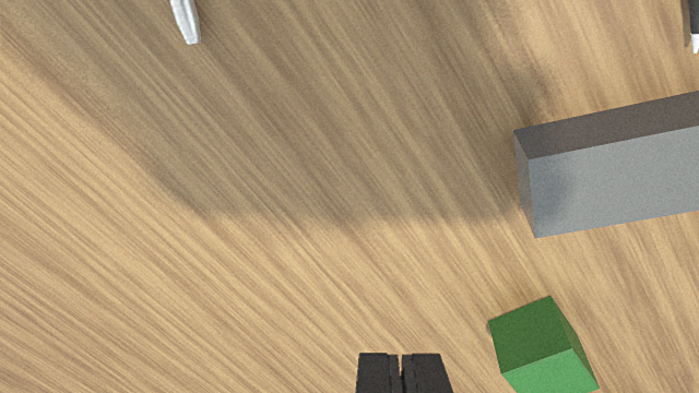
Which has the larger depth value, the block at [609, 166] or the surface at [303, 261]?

the surface at [303, 261]

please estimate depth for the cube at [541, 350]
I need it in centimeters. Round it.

20 centimeters

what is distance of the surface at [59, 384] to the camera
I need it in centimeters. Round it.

27 centimeters

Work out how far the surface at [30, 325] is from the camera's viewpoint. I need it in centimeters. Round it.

24 centimeters

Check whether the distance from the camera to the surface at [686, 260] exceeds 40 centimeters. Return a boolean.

false

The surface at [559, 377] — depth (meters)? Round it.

0.20 meters

